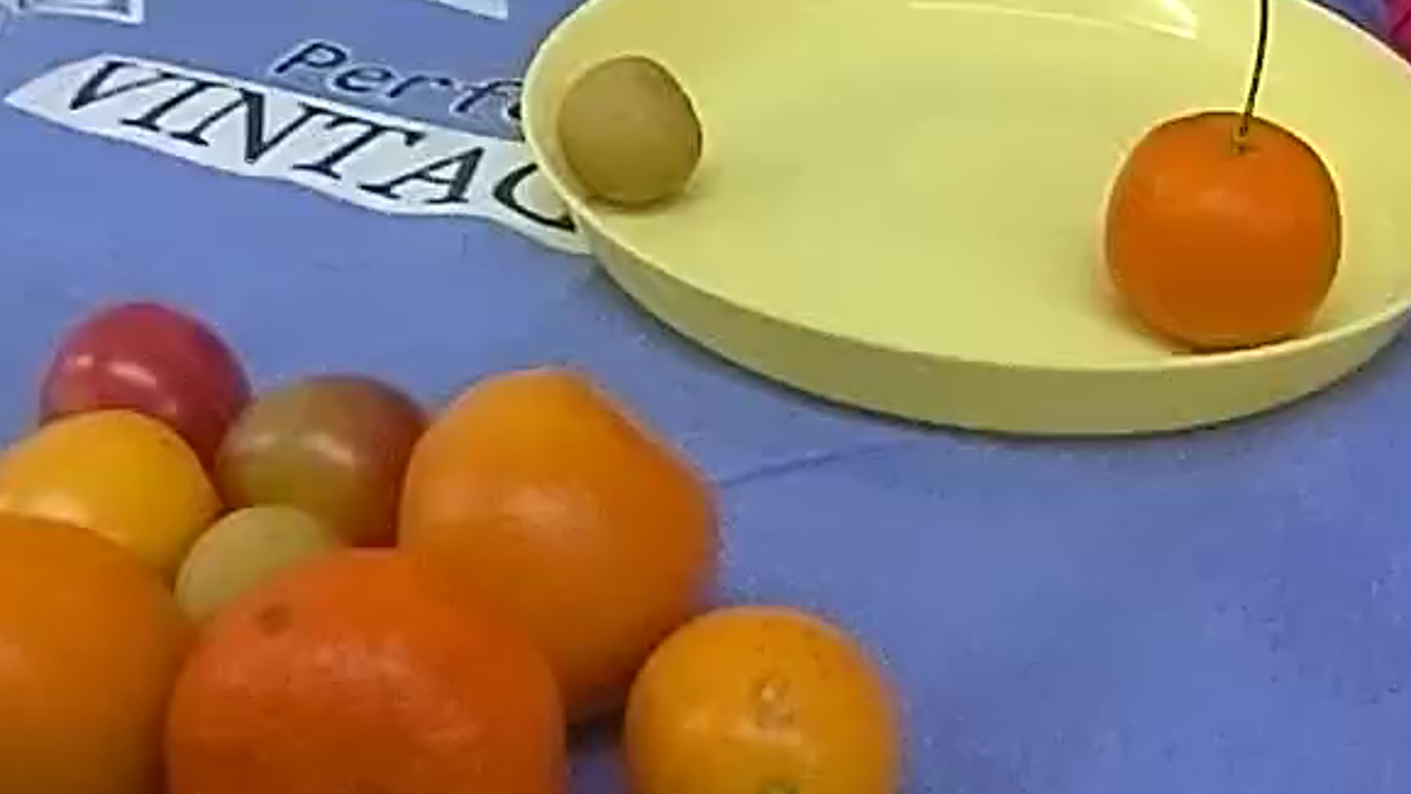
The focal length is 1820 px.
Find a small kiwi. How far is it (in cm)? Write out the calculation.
Pixel: (628, 133)
Endpoints: (595, 66), (663, 202)
Size in the image = sqrt((663 - 595)^2 + (202 - 66)^2) = 152 px
Real size: about 2.8 cm
Distance from the camera = focal length * real size / size in the image = 1820 * 2.8 / 152 = 33.5 cm
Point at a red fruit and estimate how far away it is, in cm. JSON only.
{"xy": [155, 365], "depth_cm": 26.0}
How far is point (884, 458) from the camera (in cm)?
27.3
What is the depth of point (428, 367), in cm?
30.3
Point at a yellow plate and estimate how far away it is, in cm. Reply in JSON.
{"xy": [926, 98], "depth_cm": 37.5}
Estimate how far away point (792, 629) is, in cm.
19.7
